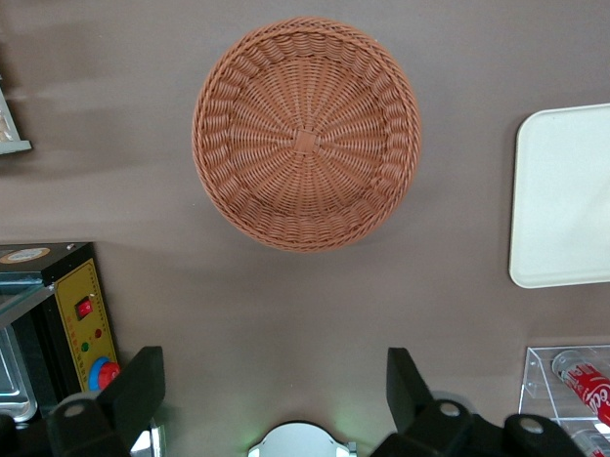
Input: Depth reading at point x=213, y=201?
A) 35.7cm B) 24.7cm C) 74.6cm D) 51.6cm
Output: D)
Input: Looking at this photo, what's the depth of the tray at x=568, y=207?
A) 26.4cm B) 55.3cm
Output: B)
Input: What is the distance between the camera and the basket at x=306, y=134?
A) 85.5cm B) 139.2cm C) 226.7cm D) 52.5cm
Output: D)
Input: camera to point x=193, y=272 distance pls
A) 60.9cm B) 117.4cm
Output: A)
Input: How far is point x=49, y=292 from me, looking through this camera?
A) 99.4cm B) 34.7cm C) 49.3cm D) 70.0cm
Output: C)
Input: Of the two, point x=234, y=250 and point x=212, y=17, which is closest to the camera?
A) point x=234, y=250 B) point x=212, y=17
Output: B)
